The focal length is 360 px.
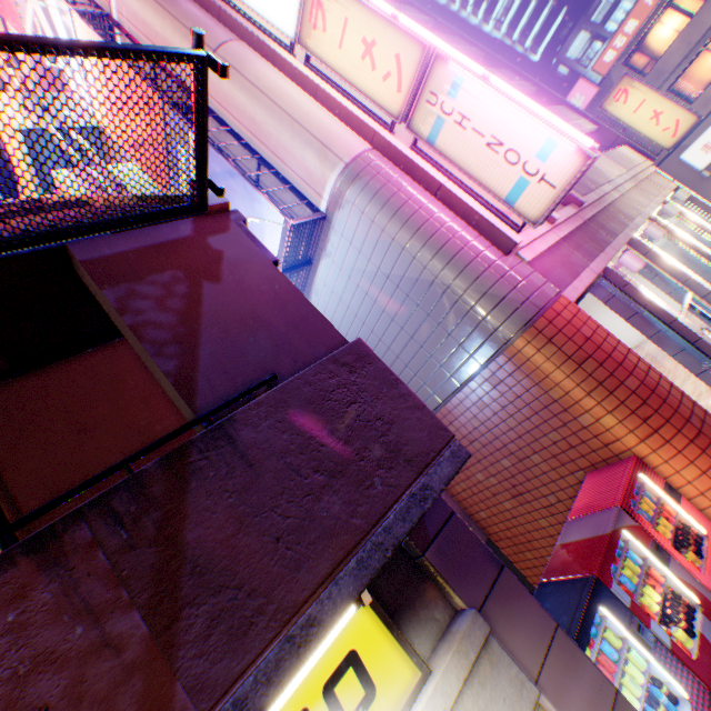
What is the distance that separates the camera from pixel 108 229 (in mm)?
2719

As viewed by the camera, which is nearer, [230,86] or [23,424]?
[23,424]

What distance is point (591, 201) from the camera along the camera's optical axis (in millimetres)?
9188

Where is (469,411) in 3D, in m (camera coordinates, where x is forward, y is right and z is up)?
(7.24, 2.32, -1.14)

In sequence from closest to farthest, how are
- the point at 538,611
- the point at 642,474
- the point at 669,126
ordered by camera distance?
the point at 538,611 → the point at 642,474 → the point at 669,126

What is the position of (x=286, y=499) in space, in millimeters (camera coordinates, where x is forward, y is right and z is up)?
(1987, -388, -804)

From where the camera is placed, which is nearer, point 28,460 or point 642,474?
point 28,460

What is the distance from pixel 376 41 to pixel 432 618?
9263mm

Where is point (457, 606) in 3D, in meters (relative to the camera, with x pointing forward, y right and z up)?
(2.94, 0.84, -2.07)

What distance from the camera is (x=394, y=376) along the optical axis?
2758 millimetres

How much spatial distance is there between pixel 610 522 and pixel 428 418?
12.0 ft

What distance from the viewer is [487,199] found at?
7.53m

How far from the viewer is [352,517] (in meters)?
2.05

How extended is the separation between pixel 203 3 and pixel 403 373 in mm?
10017

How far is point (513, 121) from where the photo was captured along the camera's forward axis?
6.03 metres

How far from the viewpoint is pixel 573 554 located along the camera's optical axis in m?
4.55

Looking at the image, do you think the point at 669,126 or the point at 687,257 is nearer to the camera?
the point at 687,257

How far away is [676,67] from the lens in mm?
19750

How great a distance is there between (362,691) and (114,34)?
14.1 metres

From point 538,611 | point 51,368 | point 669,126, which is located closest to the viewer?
point 538,611

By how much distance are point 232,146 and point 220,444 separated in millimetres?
8971

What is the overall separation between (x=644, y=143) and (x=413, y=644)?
30009 millimetres

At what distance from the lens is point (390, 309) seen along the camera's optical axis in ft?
24.6
